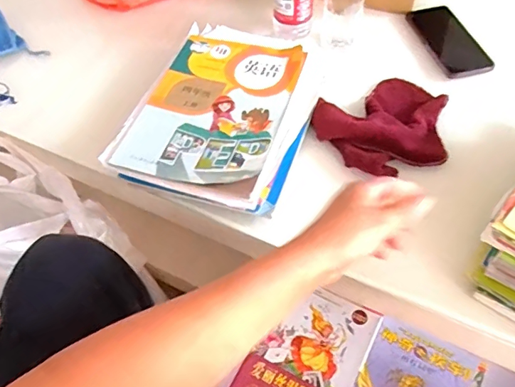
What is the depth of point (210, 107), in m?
0.61
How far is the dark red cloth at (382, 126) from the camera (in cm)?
63.6
